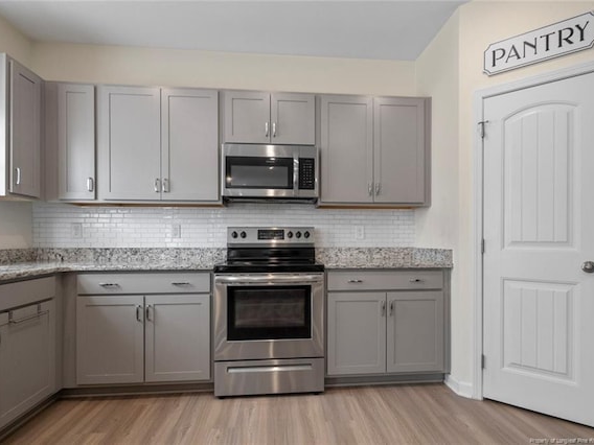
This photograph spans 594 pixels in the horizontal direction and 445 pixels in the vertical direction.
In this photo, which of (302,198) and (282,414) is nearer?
(282,414)

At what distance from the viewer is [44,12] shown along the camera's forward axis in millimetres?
2669

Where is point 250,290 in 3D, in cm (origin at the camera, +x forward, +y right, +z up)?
(260, -35, -52)

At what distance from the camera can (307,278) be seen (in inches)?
103

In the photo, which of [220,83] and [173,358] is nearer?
[173,358]

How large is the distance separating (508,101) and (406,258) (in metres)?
1.51

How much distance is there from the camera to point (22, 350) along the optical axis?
85.2 inches

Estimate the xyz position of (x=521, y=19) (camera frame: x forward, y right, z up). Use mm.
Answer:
(2289, 1529, 1385)

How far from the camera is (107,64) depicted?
3.13m

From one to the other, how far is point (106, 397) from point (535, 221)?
3271 mm

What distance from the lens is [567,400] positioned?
2.12m

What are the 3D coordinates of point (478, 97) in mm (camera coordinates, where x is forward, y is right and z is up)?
(2452, 1320, 908)

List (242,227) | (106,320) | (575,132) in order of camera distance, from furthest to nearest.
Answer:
(242,227) > (106,320) > (575,132)

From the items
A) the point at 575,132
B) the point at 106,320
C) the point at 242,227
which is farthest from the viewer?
the point at 242,227

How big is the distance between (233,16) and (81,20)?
1.22 meters

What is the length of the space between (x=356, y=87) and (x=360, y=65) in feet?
0.72

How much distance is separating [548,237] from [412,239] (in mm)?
1264

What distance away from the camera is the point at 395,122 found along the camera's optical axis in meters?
3.00

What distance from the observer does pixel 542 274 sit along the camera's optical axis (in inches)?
86.6

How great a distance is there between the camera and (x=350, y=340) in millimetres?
2670

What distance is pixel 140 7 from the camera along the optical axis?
2606mm

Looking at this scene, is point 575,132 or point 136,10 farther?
point 136,10

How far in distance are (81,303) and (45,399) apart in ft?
2.15
